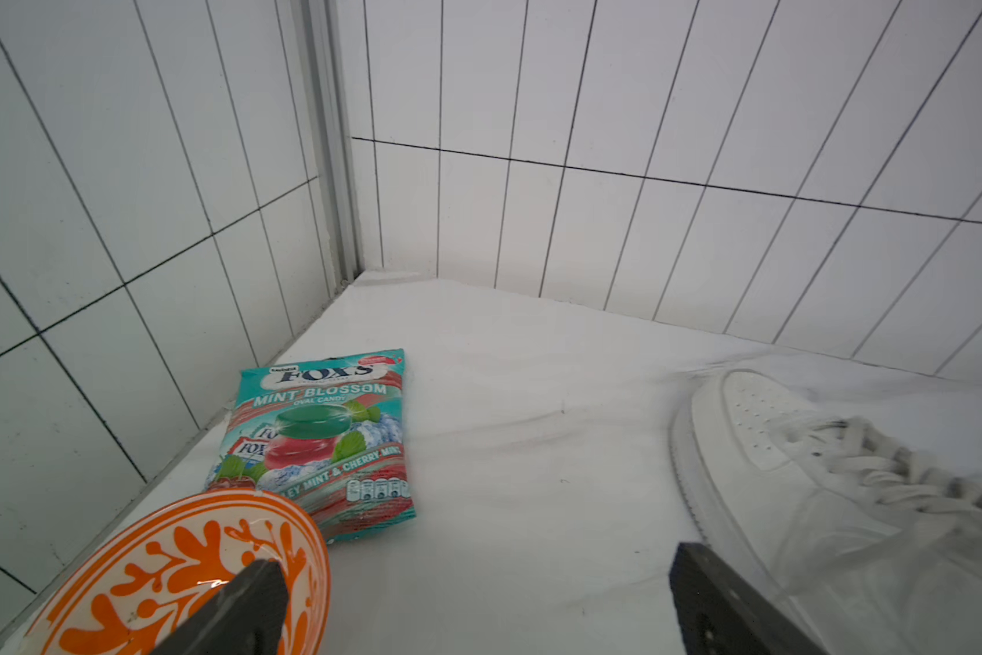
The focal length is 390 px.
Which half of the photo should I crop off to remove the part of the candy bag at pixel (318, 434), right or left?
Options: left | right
left
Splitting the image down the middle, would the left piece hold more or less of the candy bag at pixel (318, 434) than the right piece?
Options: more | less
more
